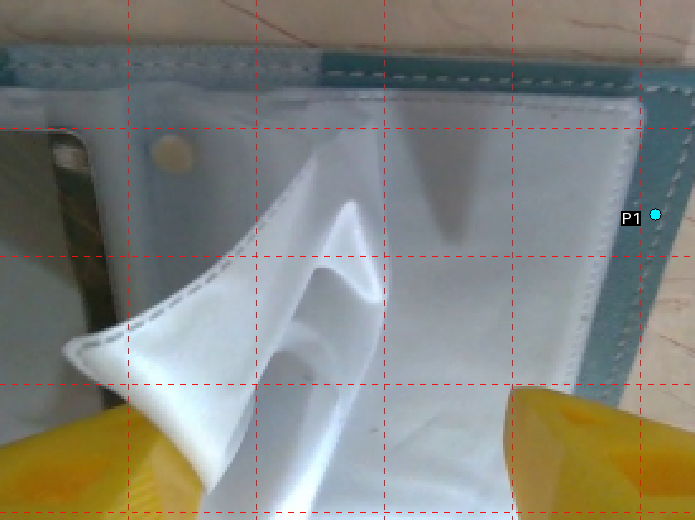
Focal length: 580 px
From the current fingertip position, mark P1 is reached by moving 2.0 inches to the right, 1.1 inches up and 0.8 inches forward.
